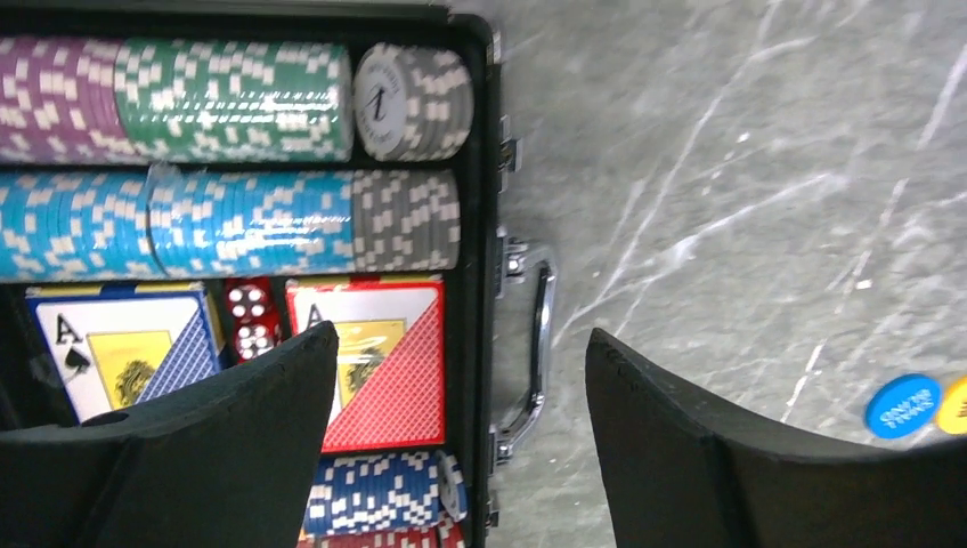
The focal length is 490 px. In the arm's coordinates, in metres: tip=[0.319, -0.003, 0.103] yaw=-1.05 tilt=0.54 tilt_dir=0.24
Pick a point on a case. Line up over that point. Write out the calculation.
Case: at (502, 257)
Going straight down, the gripper lands at: (446, 273)
Gap right in the image: about 0.024 m
Gap up in the image: about 0.004 m
Image right, in the arm's axes = (cos(yaw), sin(yaw)) = (cos(-1.05), sin(-1.05)) = (0.498, -0.867)
Image up, in the arm's axes = (-sin(yaw), cos(yaw)) = (0.867, 0.498)
Move = gap right * image right + gap up * image up = 0.024 * (0.498, -0.867) + 0.004 * (0.867, 0.498) = (0.015, -0.019) m
New position = tip + move = (0.319, -0.003) + (0.015, -0.019) = (0.334, -0.022) m
Distance to move = sqrt(0.015^2 + (-0.019)^2) = 0.024 m
Already lined up (within 0.02 m)? 0.024 >= 0.02, so no
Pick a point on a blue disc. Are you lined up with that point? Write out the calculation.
Blue disc: at (904, 404)
Going straight down, the gripper lands at: (446, 273)
Gap right in the image: about 0.303 m
Gap up in the image: about -0.121 m
Image right, in the arm's axes = (cos(yaw), sin(yaw)) = (cos(-1.05), sin(-1.05)) = (0.498, -0.867)
Image up, in the arm's axes = (-sin(yaw), cos(yaw)) = (0.867, 0.498)
Move = gap right * image right + gap up * image up = 0.303 * (0.498, -0.867) + (-0.121) * (0.867, 0.498) = (0.046, -0.323) m
New position = tip + move = (0.319, -0.003) + (0.046, -0.323) = (0.365, -0.326) m
Distance to move = sqrt(0.046^2 + (-0.323)^2) = 0.326 m
Lined up (within 0.02 m)? 0.326 >= 0.02, so no
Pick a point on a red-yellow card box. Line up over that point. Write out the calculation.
Red-yellow card box: at (384, 311)
Going straight down, the gripper lands at: (446, 273)
Gap right in the image: about -0.026 m
Gap up in the image: about -0.021 m
Image right, in the arm's axes = (cos(yaw), sin(yaw)) = (cos(-1.05), sin(-1.05)) = (0.498, -0.867)
Image up, in the arm's axes = (-sin(yaw), cos(yaw)) = (0.867, 0.498)
Move = gap right * image right + gap up * image up = -0.026 * (0.498, -0.867) + (-0.021) * (0.867, 0.498) = (-0.031, 0.012) m
New position = tip + move = (0.319, -0.003) + (-0.031, 0.012) = (0.288, 0.009) m
Distance to move = sqrt((-0.031)^2 + 0.012^2) = 0.033 m
Already lined up (within 0.02 m)? 0.033 >= 0.02, so no
